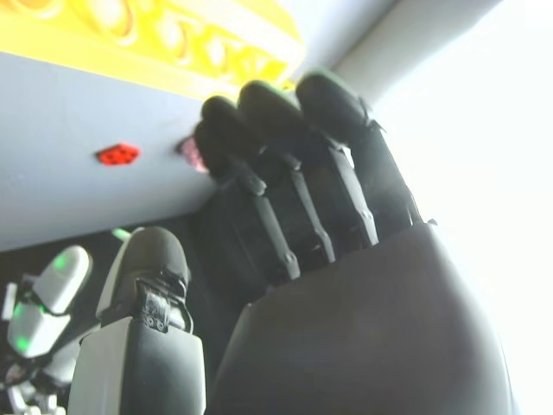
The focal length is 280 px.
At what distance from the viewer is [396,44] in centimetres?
35.8

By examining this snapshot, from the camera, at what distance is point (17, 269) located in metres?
0.521

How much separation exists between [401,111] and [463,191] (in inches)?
5.32

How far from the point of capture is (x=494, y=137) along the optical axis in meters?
0.322

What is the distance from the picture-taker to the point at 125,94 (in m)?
0.298

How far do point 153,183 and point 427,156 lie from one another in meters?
0.472

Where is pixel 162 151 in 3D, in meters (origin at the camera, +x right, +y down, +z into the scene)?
(-0.203, -0.100, 0.438)

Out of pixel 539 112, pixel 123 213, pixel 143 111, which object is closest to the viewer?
pixel 539 112

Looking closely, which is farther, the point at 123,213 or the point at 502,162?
the point at 123,213

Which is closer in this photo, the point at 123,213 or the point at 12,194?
the point at 12,194

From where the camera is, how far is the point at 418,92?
0.361 meters

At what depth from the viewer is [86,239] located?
610 mm

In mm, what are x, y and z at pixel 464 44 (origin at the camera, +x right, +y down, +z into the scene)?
(190, -189, 306)

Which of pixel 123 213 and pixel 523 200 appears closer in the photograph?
pixel 523 200

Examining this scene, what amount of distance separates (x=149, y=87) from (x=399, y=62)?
1.004 ft

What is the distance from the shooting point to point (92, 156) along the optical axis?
1.232ft

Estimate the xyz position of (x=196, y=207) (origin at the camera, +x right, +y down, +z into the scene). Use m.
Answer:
(-0.268, -0.023, 0.782)

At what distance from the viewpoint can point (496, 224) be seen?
0.355 m

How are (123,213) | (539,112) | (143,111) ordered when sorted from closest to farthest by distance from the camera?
(539,112) → (143,111) → (123,213)

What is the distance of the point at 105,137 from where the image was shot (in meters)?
0.348

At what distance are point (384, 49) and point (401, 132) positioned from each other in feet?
0.362

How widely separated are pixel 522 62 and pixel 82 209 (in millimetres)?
665

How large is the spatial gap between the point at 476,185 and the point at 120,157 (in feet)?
1.579
